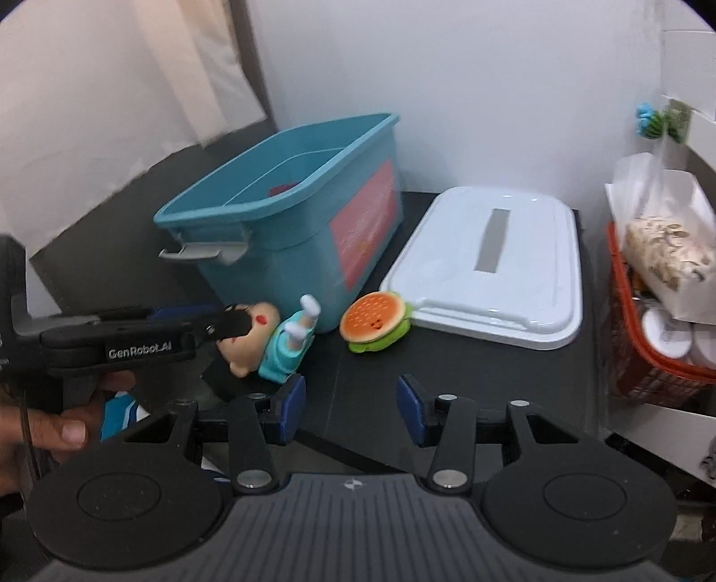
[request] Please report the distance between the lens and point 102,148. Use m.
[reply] 0.251 m
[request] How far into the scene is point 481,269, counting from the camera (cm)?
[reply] 31.9 cm
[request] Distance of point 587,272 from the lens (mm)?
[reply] 311 mm
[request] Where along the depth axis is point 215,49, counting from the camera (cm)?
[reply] 35.2 cm
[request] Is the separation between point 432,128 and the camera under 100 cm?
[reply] yes
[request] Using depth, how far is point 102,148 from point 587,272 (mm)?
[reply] 555 mm
